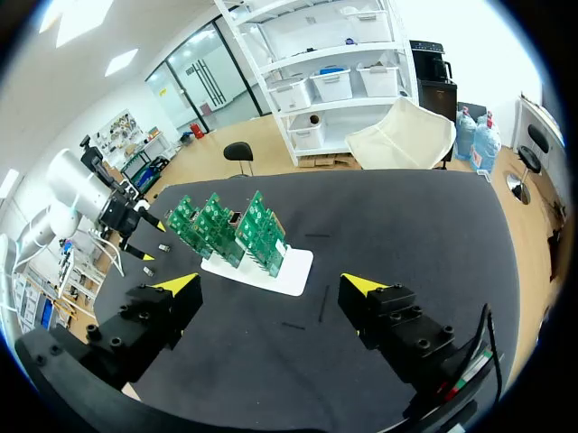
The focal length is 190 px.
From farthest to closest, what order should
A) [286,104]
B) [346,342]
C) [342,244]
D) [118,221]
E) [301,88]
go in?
[286,104]
[301,88]
[118,221]
[342,244]
[346,342]

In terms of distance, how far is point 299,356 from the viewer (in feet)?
0.66

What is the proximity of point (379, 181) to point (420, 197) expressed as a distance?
0.311 ft

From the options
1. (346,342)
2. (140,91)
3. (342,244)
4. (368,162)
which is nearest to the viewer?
(346,342)

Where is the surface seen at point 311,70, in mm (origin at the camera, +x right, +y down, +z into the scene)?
(321, -1314, 1418)

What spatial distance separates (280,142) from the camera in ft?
7.58

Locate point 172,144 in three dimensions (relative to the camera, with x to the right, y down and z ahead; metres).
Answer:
(-2.591, -1.625, 4.005)

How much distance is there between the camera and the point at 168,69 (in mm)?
2808

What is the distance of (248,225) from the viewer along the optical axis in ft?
0.69

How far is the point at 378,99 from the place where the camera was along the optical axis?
101.5 cm

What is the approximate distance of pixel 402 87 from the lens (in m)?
0.99

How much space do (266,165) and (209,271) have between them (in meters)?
1.78

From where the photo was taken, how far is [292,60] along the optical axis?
3.377 ft

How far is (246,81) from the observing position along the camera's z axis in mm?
2843

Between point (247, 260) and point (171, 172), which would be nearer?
point (247, 260)

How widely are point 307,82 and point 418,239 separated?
1381 mm

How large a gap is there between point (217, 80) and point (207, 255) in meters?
3.82

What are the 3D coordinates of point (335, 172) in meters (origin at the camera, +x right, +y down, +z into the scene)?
(0.135, -0.087, 0.421)

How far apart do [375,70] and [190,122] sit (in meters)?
4.32

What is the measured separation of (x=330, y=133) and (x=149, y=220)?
1636mm

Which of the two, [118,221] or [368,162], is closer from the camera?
[118,221]

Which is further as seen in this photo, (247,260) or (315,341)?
(247,260)

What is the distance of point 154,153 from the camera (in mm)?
3660
